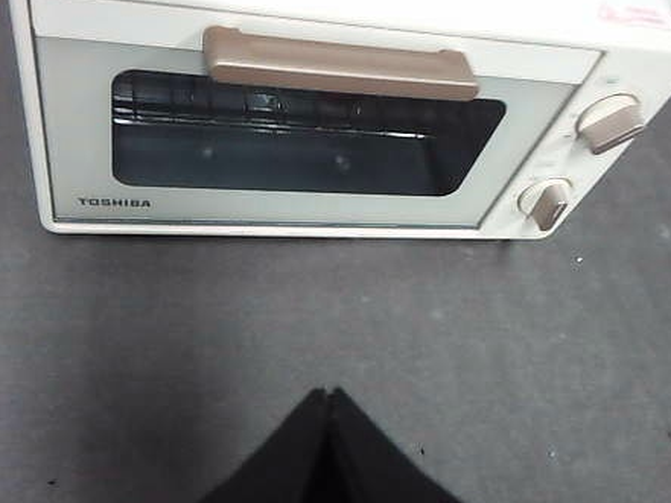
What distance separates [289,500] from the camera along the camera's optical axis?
0.286ft

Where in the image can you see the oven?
(332, 76)

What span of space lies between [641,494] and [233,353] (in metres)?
0.29

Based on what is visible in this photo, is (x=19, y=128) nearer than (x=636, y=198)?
Yes

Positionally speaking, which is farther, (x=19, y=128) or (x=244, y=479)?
(x=19, y=128)

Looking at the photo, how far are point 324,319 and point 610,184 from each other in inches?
12.93

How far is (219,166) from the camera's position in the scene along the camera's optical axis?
1.384 ft

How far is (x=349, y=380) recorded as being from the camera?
45.5cm

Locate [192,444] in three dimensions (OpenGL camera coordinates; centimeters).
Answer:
(-8.4, -11.4, -40.4)

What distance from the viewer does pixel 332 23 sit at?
332mm

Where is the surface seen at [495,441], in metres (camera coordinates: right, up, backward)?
(0.106, -0.126, -0.456)

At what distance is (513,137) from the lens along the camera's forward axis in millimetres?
434

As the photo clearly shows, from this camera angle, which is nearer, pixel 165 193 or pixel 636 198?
pixel 165 193

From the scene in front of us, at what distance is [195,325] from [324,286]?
0.10m

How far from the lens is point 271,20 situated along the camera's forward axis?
325 mm

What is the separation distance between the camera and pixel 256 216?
45.9 centimetres

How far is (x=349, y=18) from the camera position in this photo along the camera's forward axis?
332mm
